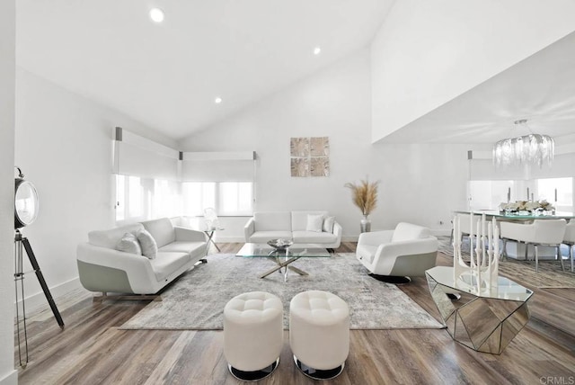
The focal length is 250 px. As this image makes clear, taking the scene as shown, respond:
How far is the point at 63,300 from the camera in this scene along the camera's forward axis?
8.98ft

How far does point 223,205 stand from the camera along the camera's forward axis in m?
6.00

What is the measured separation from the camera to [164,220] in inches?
158

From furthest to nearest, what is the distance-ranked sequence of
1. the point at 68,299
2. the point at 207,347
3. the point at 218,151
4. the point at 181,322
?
the point at 218,151 → the point at 68,299 → the point at 181,322 → the point at 207,347

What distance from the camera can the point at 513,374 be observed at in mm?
1640

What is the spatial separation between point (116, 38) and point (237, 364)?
317 centimetres

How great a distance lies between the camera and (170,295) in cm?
284

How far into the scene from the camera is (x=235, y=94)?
199 inches

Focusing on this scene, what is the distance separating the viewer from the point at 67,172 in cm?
296

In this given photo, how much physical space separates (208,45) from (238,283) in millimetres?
3169

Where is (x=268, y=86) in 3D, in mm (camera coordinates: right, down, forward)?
(-431, -2353, 5504)

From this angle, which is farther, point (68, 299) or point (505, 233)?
point (505, 233)

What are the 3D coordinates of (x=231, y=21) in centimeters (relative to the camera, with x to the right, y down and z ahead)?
(-70, -215, 310)

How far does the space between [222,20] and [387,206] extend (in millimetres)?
5123

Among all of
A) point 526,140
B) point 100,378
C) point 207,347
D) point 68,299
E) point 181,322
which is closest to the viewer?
point 100,378

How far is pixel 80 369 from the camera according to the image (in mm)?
1695

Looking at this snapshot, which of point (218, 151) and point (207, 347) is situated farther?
point (218, 151)

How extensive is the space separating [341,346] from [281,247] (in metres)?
1.79

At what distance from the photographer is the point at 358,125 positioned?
603 centimetres

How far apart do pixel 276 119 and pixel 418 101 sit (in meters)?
3.17

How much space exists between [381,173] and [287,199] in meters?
2.39

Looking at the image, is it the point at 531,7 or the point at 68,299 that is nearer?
the point at 531,7

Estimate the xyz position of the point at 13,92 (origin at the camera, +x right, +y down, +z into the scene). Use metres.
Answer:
(-1.70, -0.62, 1.54)
